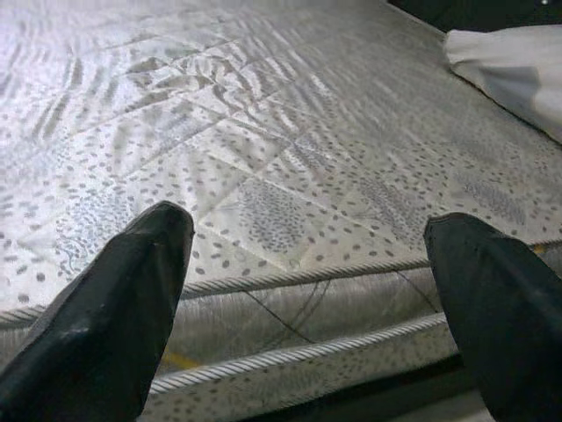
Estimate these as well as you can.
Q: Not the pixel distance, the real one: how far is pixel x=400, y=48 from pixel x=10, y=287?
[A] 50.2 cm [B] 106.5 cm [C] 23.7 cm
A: [B] 106.5 cm
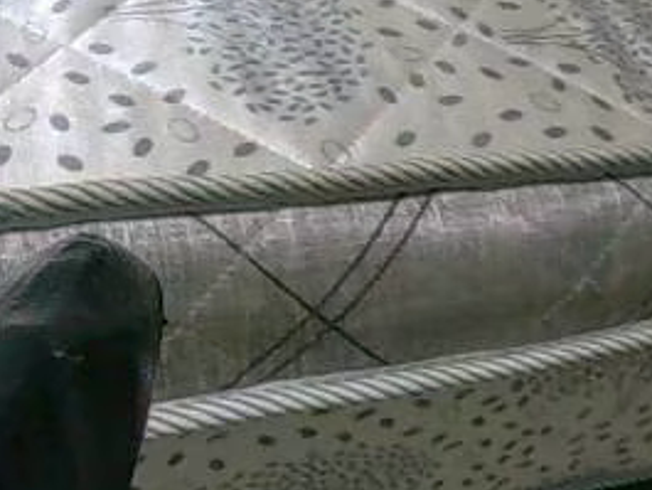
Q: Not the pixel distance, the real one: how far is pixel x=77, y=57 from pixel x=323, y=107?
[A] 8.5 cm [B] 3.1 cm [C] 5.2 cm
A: [A] 8.5 cm
